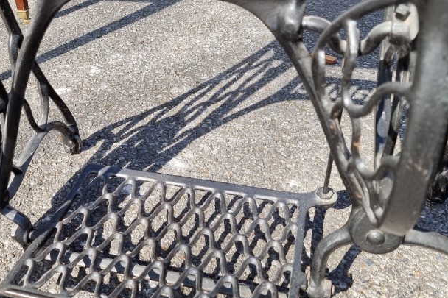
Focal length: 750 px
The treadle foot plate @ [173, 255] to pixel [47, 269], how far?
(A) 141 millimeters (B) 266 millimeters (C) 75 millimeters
A
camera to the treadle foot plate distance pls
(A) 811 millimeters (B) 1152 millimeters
A
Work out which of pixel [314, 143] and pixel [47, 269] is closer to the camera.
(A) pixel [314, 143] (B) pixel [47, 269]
B
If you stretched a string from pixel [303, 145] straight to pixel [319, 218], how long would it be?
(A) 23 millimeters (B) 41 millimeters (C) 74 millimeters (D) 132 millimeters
D
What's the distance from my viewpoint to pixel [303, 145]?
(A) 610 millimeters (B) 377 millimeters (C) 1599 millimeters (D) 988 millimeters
D
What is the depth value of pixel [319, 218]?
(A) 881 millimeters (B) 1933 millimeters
A
